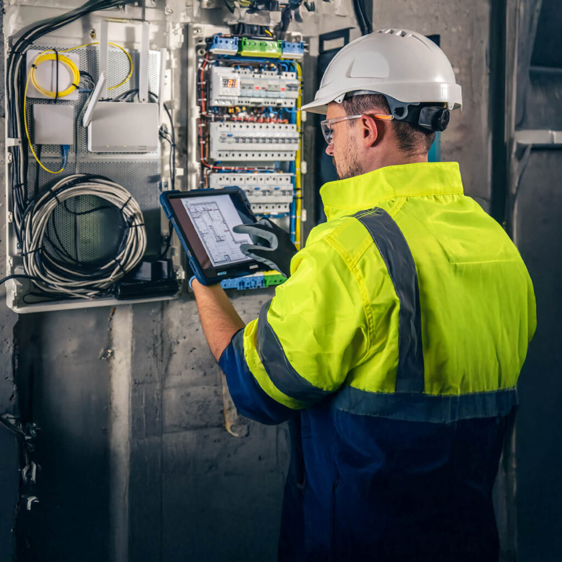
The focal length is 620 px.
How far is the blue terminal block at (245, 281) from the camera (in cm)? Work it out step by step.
Endpoints: (220, 285), (264, 280)
Physical span ≈ 17.1 cm
Span in pixels = sqrt((264 - 220)^2 + (285 - 280)^2) = 44 px
Distance = focal length * physical span / span in pixels = 620 * 17.1 / 44 = 241.0 cm
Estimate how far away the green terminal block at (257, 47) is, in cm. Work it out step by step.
Endpoints: (238, 46), (282, 50)
Physical span ≈ 15.9 cm
Span in pixels = sqrt((282 - 238)^2 + (50 - 46)^2) = 44 px
Distance = focal length * physical span / span in pixels = 620 * 15.9 / 44 = 224.0 cm
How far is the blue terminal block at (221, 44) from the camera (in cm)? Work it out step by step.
Endpoints: (208, 48), (238, 48)
Physical span ≈ 10.4 cm
Span in pixels = 238 - 208 = 30 px
Distance = focal length * physical span / span in pixels = 620 * 10.4 / 30 = 214.9 cm
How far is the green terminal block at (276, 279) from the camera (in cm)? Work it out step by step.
Endpoints: (264, 278), (286, 278)
Physical span ≈ 8.9 cm
Span in pixels = 286 - 264 = 22 px
Distance = focal length * physical span / span in pixels = 620 * 8.9 / 22 = 250.8 cm
